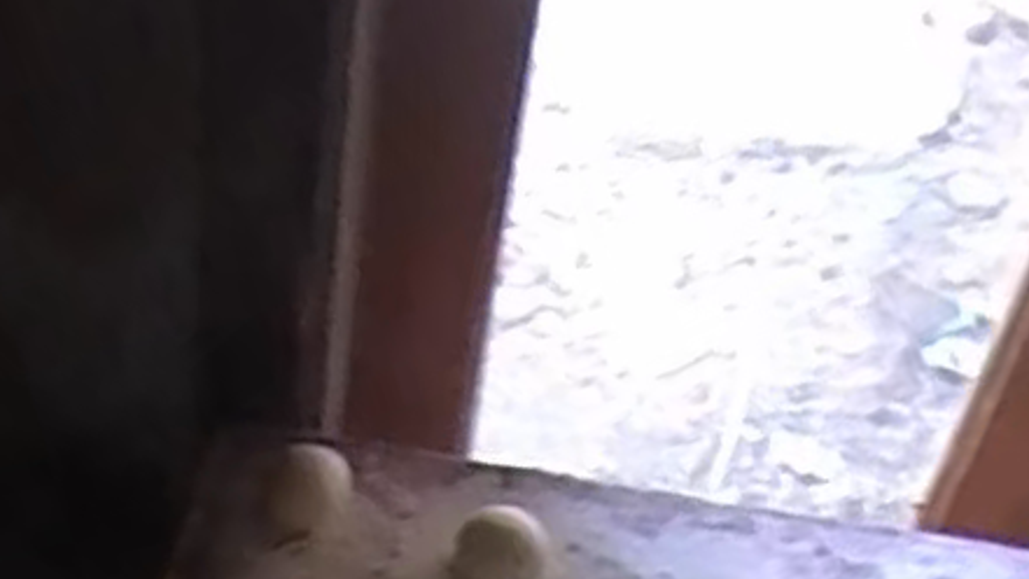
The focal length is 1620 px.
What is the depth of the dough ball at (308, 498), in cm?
61.5
